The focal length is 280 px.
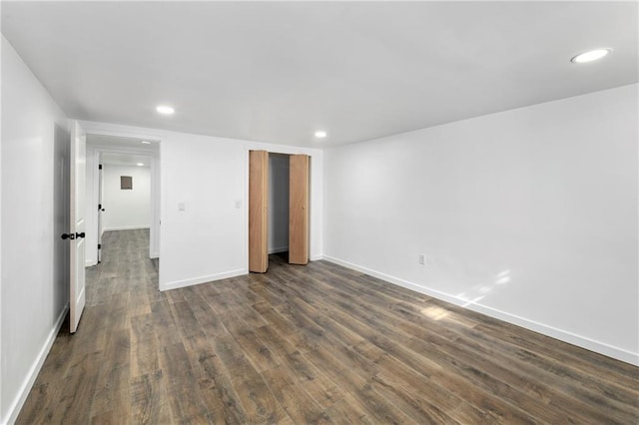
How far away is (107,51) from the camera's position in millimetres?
1690

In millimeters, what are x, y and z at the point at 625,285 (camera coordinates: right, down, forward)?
(2515, 603, 2266)

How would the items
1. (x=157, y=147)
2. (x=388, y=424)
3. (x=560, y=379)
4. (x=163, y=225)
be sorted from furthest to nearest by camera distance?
(x=157, y=147) → (x=163, y=225) → (x=560, y=379) → (x=388, y=424)

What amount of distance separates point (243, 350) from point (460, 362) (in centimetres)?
182

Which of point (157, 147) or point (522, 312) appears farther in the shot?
point (157, 147)

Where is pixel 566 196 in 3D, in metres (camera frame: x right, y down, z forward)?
(2.28, -0.15, 2.54)

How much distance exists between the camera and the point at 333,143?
15.8ft

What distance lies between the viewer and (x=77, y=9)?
1306 mm

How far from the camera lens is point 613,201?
7.56ft

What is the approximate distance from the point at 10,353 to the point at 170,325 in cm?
131

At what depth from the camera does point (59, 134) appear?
279 centimetres

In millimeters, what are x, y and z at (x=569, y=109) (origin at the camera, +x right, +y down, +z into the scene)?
(2271, -939, 2504)

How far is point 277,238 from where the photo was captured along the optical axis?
255 inches

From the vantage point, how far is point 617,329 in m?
2.29

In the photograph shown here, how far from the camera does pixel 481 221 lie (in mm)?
3154

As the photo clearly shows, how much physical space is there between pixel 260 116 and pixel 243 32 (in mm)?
1619

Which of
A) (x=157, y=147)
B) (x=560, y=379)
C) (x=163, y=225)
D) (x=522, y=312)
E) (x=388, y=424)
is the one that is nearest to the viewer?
(x=388, y=424)

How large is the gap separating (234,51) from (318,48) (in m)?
0.51

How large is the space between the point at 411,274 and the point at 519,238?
4.77 feet

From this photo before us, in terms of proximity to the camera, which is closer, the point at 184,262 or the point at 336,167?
the point at 184,262

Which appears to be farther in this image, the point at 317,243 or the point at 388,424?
the point at 317,243

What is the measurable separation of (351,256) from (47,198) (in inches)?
159

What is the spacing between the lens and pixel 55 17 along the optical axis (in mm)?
1370
